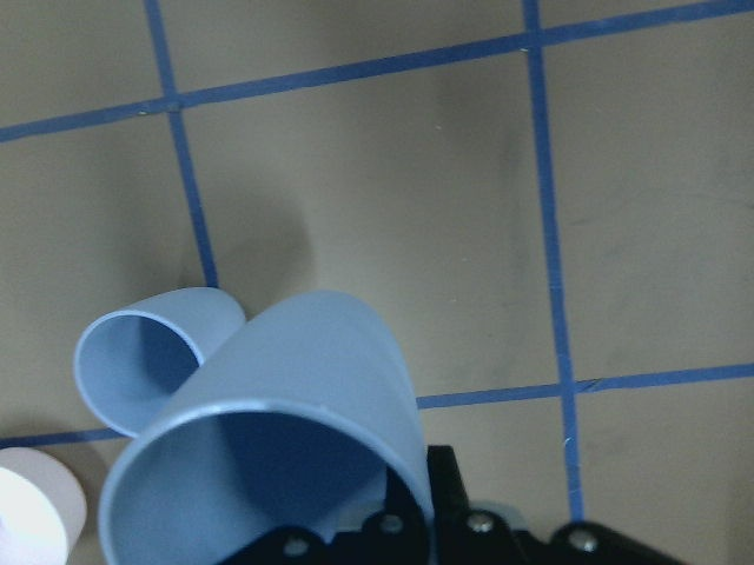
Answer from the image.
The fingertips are 23.4 cm off the table.
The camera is 37.7 cm above the table.
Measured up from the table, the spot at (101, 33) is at 0.0 cm.
